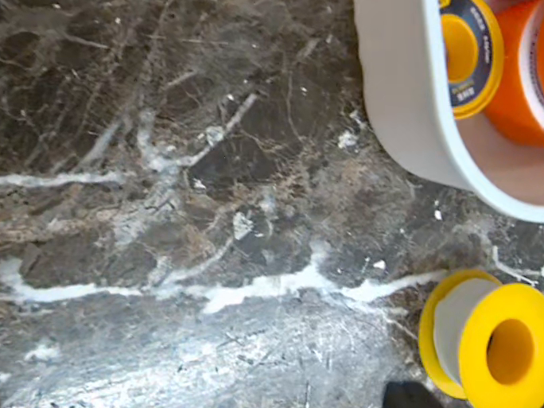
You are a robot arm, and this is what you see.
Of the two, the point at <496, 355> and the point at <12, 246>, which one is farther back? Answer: Farther: the point at <496, 355>
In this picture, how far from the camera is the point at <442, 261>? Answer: Its depth is about 286 mm.
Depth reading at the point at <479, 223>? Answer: 293 mm or so.
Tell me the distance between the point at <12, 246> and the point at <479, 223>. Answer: Best guess: 222 mm.
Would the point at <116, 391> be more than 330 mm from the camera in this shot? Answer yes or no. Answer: no
